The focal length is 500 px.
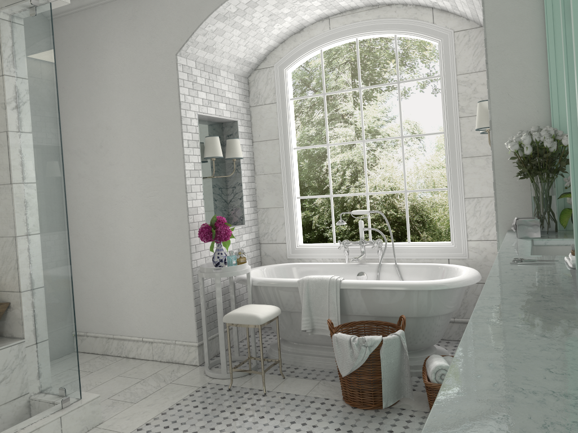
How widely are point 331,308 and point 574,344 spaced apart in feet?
9.43

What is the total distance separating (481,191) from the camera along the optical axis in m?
4.45

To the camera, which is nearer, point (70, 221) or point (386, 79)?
point (70, 221)

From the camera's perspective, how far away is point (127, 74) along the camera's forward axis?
462 cm

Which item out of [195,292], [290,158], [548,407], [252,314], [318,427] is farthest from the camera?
[290,158]

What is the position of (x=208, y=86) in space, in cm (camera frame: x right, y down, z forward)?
(-77, -104, 476)

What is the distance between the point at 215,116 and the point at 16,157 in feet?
6.93

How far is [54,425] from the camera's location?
309 cm

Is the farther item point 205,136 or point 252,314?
point 205,136

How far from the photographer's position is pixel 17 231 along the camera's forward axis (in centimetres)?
302

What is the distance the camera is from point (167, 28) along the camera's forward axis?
4398 mm

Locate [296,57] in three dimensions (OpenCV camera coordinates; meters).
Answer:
(0.08, -1.43, 5.18)

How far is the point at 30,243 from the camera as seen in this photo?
3.09 meters

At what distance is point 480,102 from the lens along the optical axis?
11.9ft

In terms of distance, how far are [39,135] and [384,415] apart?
2.86 metres

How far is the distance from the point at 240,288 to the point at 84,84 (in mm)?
2522

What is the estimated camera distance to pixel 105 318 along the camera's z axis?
4890 millimetres

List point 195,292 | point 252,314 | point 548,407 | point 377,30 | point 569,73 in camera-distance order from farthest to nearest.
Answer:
1. point 377,30
2. point 195,292
3. point 252,314
4. point 569,73
5. point 548,407

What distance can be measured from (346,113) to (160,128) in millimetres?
6375

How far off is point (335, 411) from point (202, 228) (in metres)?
1.80

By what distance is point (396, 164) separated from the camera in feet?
32.5

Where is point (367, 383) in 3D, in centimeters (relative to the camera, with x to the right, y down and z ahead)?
(52, 125, 332)

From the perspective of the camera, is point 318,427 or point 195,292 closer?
point 318,427
